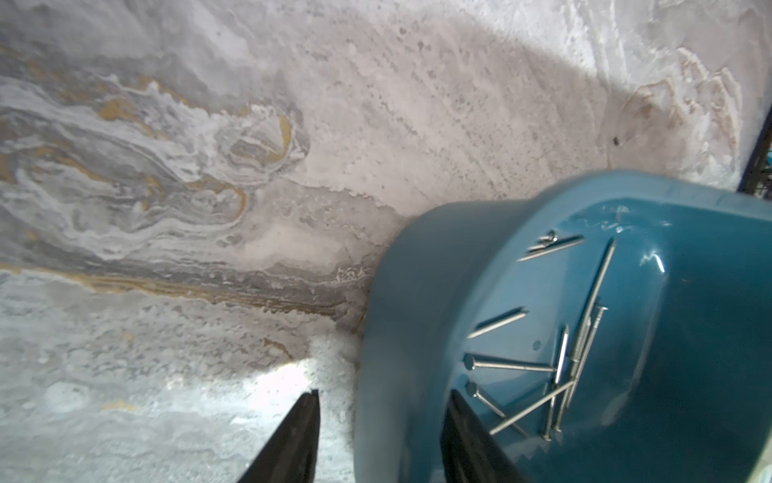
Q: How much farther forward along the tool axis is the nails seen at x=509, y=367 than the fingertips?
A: ~4 cm
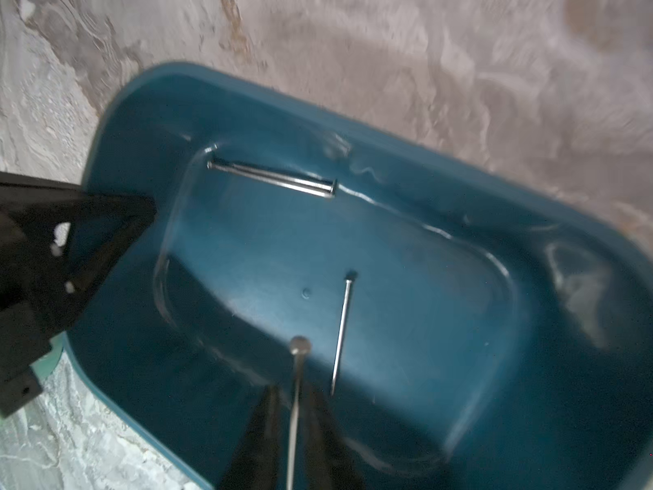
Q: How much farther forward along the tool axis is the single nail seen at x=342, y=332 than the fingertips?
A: ~7 cm
